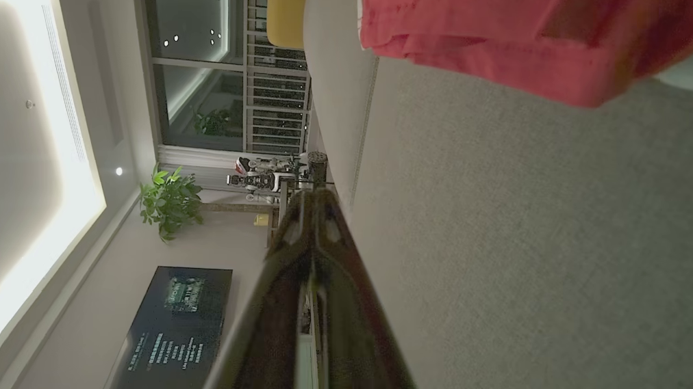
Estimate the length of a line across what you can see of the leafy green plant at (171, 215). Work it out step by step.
Real size ≈ 76.4 cm
Edge pixels: (170, 174), (172, 238)
Apparent size = √((172 − 170)² + (238 − 174)²) = 64 px
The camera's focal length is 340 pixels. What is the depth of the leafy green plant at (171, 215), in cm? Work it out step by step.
Depth = focal length × real size / apparent size = 340 × 76.4 / 64 = 405.9 cm
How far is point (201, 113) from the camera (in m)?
4.615
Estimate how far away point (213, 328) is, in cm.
280.4
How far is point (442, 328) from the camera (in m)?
0.235
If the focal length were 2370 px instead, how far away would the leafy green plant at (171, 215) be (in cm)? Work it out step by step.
Depth = focal length × real size / apparent size = 2370 × 76.4 / 64 = 2829.2 cm
